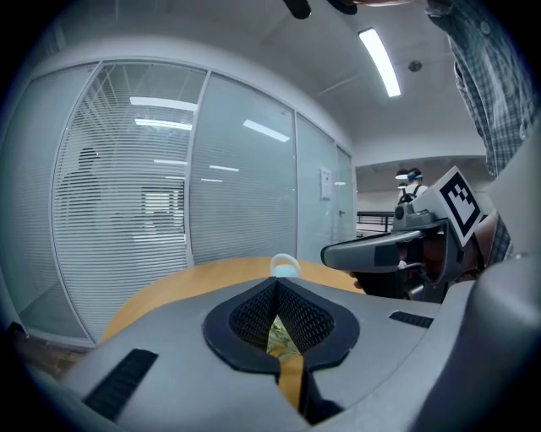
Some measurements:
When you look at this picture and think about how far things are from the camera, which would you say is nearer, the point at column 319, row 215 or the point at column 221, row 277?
the point at column 221, row 277
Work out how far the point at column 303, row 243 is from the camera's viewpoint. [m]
~1.52 metres
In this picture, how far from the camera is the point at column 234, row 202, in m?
~0.97 metres
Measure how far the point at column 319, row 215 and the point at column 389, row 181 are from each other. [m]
~2.86 metres
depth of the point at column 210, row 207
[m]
~0.86 metres
